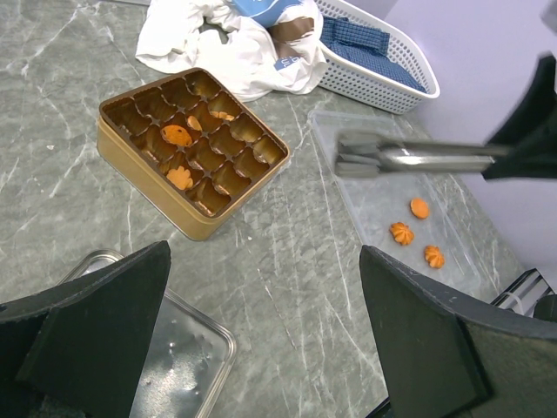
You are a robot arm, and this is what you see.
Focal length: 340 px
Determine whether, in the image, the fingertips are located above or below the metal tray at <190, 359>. above
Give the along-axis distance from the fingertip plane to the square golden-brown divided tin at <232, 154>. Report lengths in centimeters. 27
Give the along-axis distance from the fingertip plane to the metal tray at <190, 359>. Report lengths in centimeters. 2
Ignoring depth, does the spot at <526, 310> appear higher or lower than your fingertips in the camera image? lower
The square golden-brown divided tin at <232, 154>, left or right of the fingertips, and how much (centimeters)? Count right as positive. -6
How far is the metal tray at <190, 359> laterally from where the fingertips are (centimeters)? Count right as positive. -8
